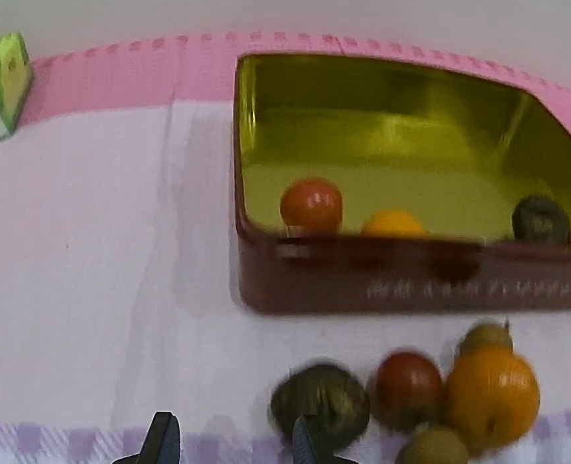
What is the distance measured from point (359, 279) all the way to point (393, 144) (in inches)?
5.99

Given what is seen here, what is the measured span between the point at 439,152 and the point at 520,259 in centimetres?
14.2

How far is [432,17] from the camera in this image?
1.320 ft

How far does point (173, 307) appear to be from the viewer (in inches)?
7.01

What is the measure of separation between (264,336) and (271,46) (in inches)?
12.65

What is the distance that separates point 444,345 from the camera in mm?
174

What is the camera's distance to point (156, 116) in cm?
29.0

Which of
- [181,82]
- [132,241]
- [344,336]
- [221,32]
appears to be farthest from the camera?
[221,32]

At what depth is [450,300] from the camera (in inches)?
6.97

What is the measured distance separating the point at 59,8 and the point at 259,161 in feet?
1.077

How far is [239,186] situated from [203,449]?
103 millimetres

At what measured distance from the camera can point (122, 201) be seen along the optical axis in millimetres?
225

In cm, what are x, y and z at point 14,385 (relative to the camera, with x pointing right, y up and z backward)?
(-12.1, -6.4, -14.3)

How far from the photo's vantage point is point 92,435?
0.132 m

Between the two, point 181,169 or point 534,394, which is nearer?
point 534,394

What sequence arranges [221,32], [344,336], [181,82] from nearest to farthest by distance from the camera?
1. [344,336]
2. [181,82]
3. [221,32]

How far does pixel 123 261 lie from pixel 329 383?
120 millimetres

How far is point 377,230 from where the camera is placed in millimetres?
176

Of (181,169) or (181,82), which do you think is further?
(181,82)

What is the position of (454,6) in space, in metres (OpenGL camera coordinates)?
(0.198, 0.268, -0.390)

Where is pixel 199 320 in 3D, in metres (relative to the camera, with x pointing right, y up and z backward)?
(-0.038, -0.039, -0.174)

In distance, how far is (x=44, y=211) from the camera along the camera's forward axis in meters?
0.218

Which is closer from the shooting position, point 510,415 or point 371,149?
point 510,415
